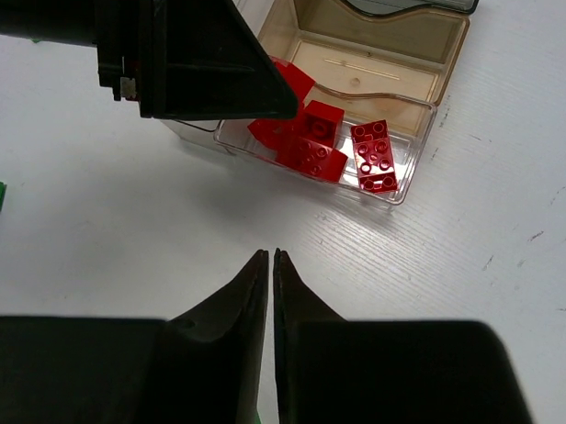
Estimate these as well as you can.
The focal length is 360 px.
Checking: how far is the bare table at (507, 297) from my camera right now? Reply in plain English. Maybe 0.286 m.
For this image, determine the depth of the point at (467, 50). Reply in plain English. Somewhere near 0.337 m.
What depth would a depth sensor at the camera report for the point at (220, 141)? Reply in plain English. 0.293 m, roughly.
